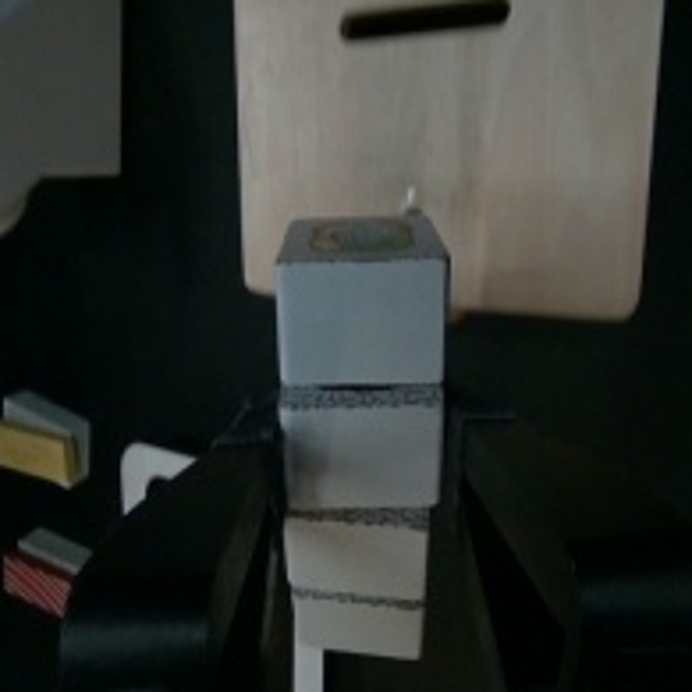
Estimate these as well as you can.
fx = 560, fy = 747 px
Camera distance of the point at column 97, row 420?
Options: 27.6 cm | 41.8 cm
41.8 cm
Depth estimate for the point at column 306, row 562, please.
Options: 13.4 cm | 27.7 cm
13.4 cm
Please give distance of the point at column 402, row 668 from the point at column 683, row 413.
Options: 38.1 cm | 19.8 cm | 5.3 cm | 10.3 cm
19.8 cm
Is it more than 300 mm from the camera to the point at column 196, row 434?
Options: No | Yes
Yes
